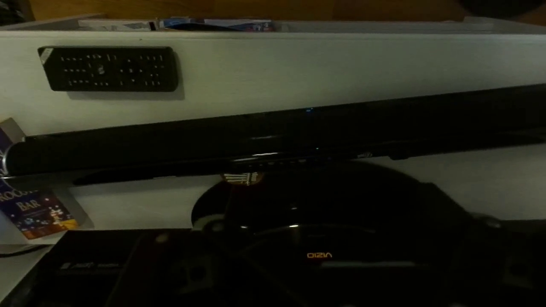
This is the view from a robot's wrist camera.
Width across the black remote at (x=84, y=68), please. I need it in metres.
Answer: About 0.055 m
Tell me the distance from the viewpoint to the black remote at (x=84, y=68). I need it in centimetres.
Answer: About 39.6 cm
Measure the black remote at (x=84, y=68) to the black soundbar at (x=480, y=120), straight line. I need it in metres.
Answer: About 0.488 m
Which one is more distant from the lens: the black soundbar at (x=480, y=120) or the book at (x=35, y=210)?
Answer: The book
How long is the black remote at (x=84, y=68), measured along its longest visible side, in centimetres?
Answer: About 16.6 cm
